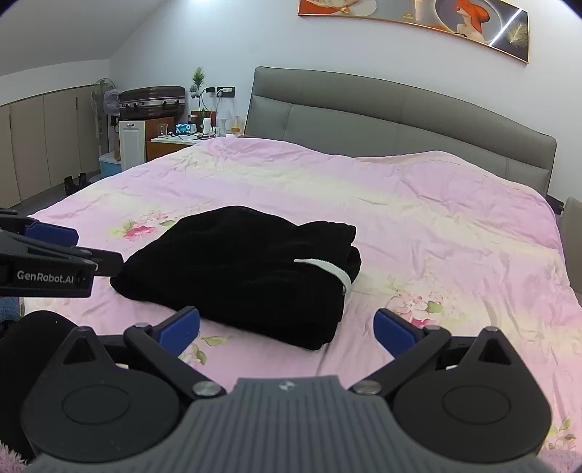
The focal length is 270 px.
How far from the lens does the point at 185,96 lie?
1.993 metres

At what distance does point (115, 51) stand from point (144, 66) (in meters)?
0.728

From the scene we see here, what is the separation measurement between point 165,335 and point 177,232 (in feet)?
1.247

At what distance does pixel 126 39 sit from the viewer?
1.955m

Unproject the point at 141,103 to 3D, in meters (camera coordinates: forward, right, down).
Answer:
(1.721, -1.175, -1.122)

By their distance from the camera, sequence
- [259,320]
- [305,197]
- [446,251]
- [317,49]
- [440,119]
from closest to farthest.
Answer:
[259,320], [446,251], [305,197], [440,119], [317,49]

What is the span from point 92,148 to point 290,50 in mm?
2565

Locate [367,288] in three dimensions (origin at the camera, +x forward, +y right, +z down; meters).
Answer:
(0.490, 0.149, 0.083)

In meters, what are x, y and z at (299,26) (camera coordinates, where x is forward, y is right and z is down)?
(1.402, 0.078, -1.477)

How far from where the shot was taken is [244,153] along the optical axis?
45.65 inches

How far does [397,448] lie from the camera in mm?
36

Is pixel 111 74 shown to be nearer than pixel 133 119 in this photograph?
No

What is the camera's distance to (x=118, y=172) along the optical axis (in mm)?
2191

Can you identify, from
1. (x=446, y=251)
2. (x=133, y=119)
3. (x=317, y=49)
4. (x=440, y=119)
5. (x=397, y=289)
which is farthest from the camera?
(x=133, y=119)

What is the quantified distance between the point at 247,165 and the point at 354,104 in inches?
31.32

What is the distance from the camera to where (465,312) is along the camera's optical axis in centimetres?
43.8

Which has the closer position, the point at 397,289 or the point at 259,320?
the point at 259,320

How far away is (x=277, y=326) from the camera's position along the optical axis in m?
0.352

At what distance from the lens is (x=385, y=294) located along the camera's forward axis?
47.9cm

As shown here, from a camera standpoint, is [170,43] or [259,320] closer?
[259,320]

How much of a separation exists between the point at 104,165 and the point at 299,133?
2.116m

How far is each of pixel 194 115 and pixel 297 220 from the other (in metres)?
1.839

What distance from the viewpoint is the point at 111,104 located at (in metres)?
2.015
